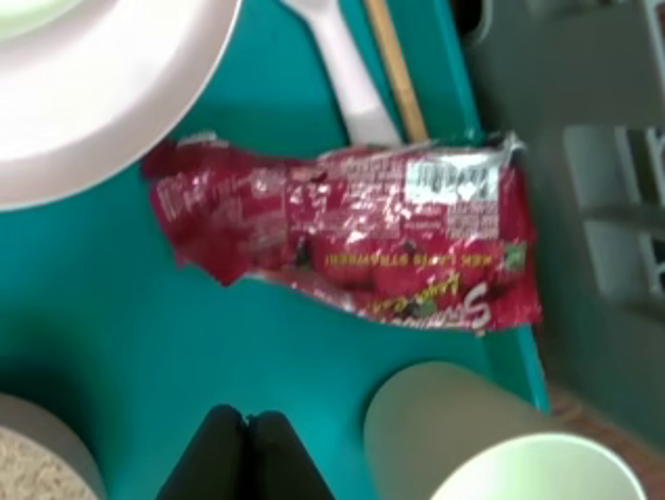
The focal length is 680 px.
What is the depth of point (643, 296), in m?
0.212
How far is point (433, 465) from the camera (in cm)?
20.6
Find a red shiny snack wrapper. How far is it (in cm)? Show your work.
Position in the image: (383, 229)
Edges: (164, 231), (532, 239)
Size in pixels = sqrt((532 - 164)^2 + (239 - 231)^2) = 368 px
Real size: about 12.7 cm
Depth = focal length * real size / size in pixels = 680 * 12.7 / 368 = 23.5 cm
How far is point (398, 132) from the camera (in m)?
0.261
